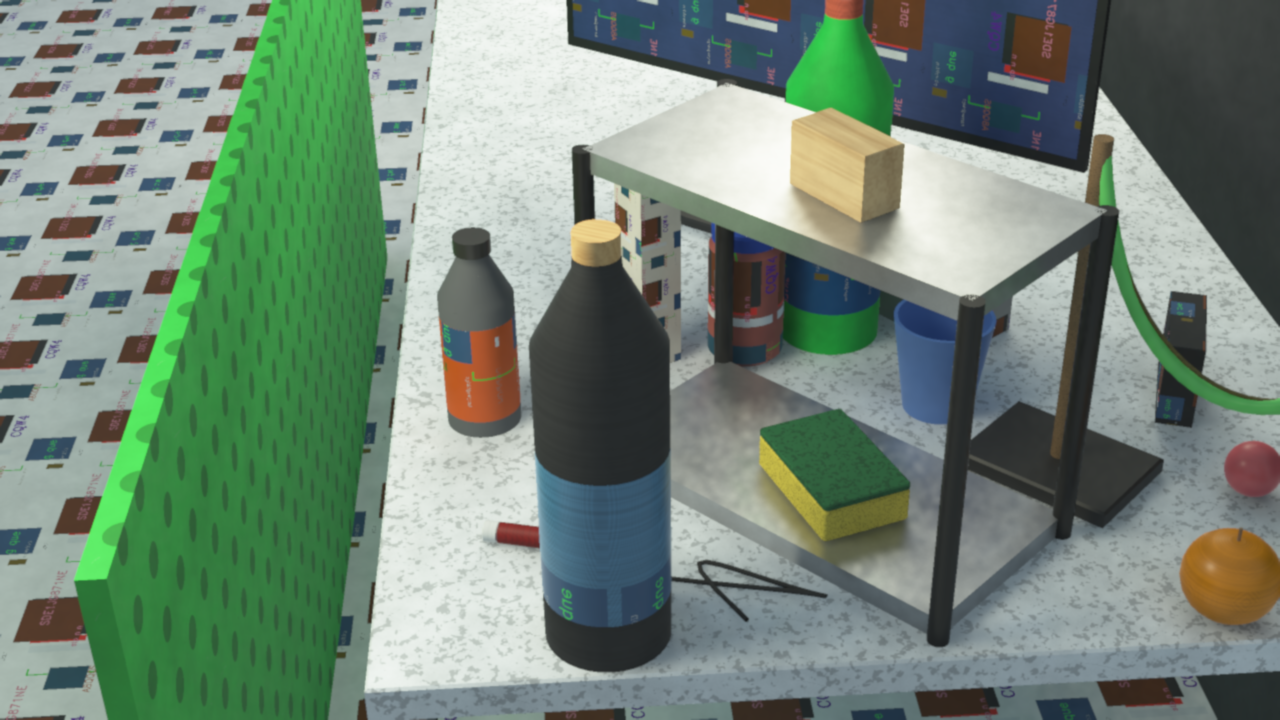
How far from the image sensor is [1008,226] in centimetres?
110.7

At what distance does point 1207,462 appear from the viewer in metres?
1.340

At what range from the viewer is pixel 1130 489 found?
1.288 metres

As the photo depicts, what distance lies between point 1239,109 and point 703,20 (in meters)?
0.596

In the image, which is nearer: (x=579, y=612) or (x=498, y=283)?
(x=579, y=612)

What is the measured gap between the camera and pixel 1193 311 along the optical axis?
1.393m

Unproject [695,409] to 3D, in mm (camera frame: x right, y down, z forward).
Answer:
(45, 40, 1383)

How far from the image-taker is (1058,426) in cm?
130.8

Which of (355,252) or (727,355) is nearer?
(727,355)

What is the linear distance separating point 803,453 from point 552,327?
30.7 centimetres

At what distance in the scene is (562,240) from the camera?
167.3cm

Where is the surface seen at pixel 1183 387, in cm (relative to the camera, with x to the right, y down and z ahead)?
(43.5, 2.2, 136.3)

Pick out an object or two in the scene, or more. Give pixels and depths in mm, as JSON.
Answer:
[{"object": "ball", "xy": [1253, 468], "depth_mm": 1275}]

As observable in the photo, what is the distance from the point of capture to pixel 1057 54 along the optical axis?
57.78 inches

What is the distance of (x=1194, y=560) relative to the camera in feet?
3.809

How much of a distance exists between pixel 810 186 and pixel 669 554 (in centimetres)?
26.4

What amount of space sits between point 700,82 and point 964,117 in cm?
52.0
